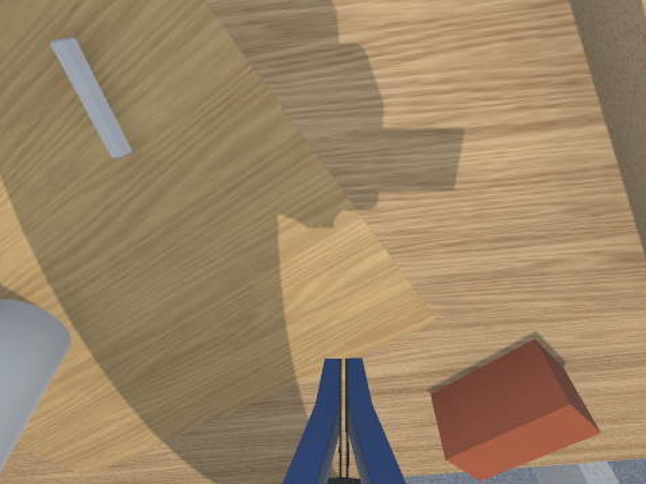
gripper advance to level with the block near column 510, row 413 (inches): 2
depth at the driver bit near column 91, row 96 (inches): 5
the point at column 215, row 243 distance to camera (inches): 7
